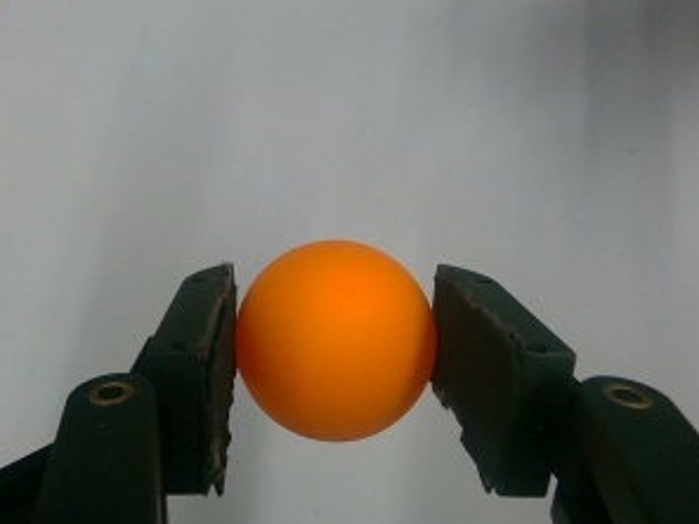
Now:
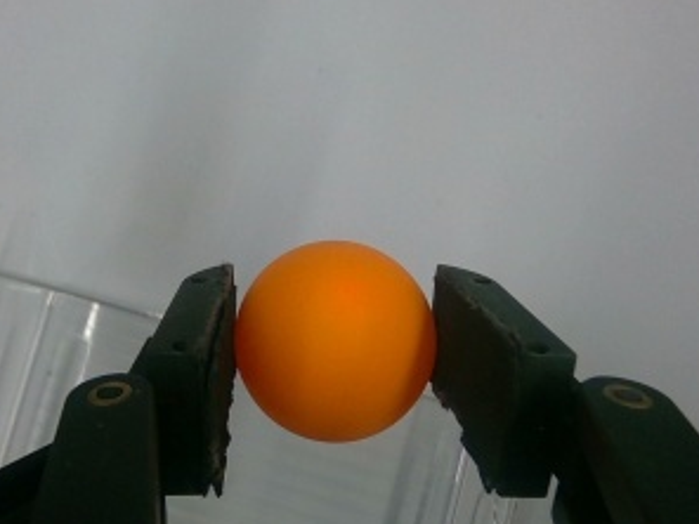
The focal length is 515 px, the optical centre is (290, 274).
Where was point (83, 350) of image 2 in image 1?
out of view
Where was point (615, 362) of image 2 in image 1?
out of view
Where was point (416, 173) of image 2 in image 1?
out of view
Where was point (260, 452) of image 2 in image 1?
out of view
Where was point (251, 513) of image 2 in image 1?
out of view
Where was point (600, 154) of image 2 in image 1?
out of view
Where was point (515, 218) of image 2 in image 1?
out of view
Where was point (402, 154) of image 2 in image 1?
out of view
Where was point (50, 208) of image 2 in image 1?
out of view
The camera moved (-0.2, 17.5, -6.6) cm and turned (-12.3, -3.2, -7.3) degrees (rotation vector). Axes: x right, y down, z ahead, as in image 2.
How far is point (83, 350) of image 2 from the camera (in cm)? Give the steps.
Same point in image 1: out of view, so can't triangulate
Depth by eye ≈ 30.5 cm
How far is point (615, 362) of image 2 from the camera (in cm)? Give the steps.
Same point in image 1: out of view, so can't triangulate
Depth by eye ≈ 26.6 cm
